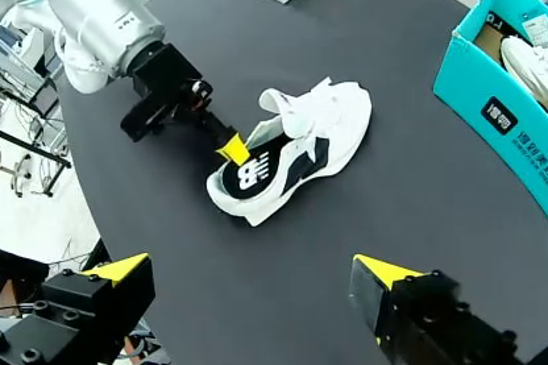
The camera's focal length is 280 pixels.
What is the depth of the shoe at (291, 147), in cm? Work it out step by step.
Real size: about 24.4 cm
Opposite edges: (246, 219), (332, 85)
Apparent size = sqrt((332 - 246)^2 + (219 - 85)^2) = 159 px
Depth = focal length * real size / apparent size = 280 * 24.4 / 159 = 43.0 cm
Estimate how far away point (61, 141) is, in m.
1.769
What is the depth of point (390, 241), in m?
0.365
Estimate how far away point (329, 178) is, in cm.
42.7
